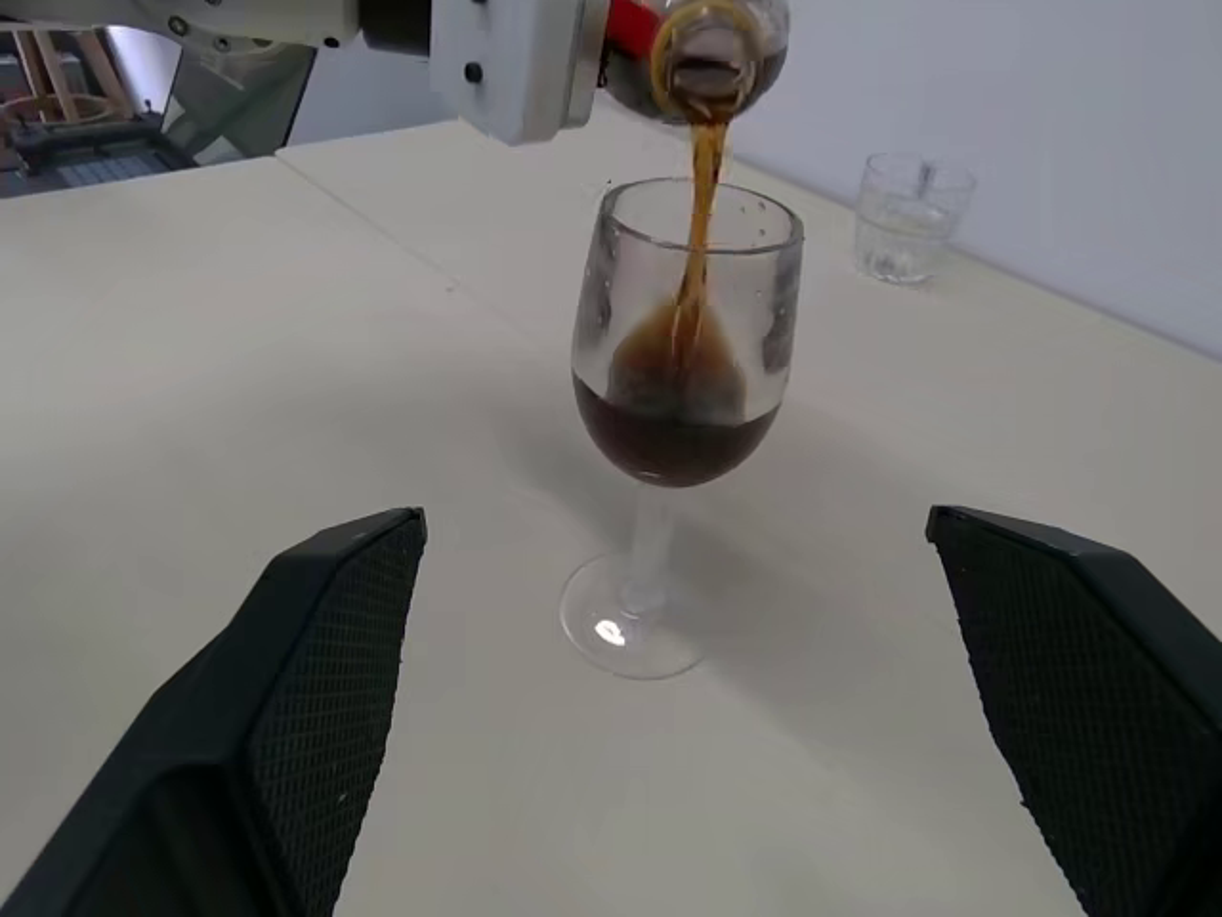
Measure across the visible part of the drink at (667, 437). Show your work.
True size ≈ 5.4 cm
Opposite edges: (586, 427), (755, 449)
Size in pixels = sqrt((755 - 586)^2 + (449 - 427)^2) = 170 px
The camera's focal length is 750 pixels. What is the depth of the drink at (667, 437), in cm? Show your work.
Depth = focal length * true size / size in pixels = 750 * 5.4 / 170 = 23.8 cm
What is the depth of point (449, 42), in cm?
19.9
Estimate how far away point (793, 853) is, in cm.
25.4
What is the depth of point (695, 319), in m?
0.208
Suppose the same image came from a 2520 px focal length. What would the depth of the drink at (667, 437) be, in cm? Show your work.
Depth = focal length * true size / size in pixels = 2520 * 5.4 / 170 = 80.0 cm
